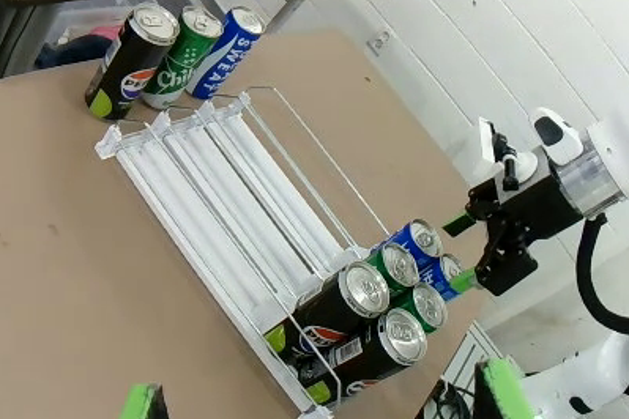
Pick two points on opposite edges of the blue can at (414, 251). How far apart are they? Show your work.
Physical span ~ 4.8 cm
Edges: (399, 231), (424, 265)
Span in the image = sqrt((424 - 399)**2 + (265 - 231)**2) = 42 px
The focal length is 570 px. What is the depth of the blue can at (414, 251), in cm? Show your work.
Depth = focal length * physical span / span in the image = 570 * 4.8 / 42 = 65.1 cm
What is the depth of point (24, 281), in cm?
45.2
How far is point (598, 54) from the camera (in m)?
1.759
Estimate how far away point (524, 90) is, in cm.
193.5
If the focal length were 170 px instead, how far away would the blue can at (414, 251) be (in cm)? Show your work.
Depth = focal length * physical span / span in the image = 170 * 4.8 / 42 = 19.4 cm
